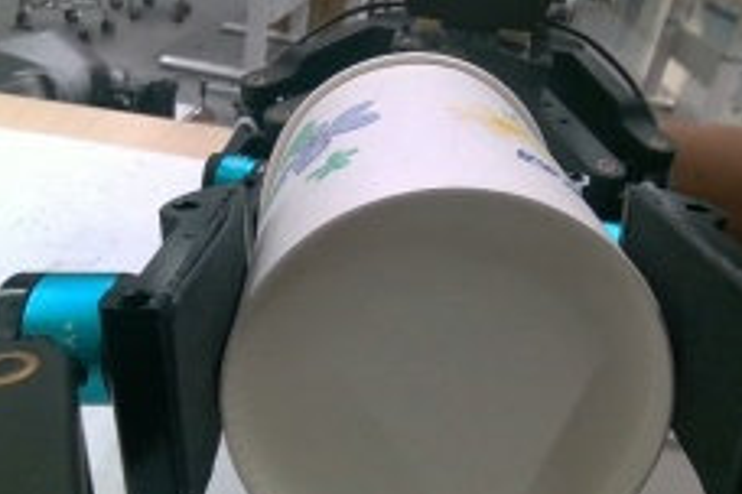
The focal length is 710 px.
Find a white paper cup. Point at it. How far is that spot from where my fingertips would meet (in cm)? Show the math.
Where the fingertips would meet: pixel (431, 276), depth ≈ 11.4 cm
White paper cup: pixel (450, 368), depth ≈ 8.4 cm
Ahead = object depth − fingertip depth = 8.4 − 11.4 = -3.0 cm
Right of the fingertips ≈ 0.0 cm
Down from the fingertips ≈ 0.9 cm
Total distance = √(ahead² + right² + down²) = √((-3.0)² + 0.0² + 0.9²) = 3.1 cm
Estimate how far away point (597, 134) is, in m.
0.207
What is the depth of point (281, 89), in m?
0.208
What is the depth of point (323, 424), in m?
0.085
